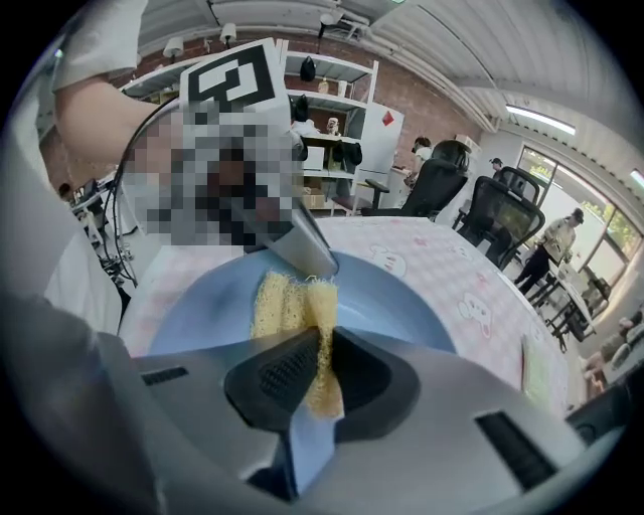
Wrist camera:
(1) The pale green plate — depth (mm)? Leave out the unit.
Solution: no pale green plate visible
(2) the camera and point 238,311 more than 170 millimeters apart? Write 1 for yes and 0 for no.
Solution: 0
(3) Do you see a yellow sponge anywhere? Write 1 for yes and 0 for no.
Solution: 1
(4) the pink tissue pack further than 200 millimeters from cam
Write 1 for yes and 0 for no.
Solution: pink tissue pack not found
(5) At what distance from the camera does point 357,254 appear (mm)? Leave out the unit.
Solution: 254
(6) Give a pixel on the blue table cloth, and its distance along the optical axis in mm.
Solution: no blue table cloth in this image
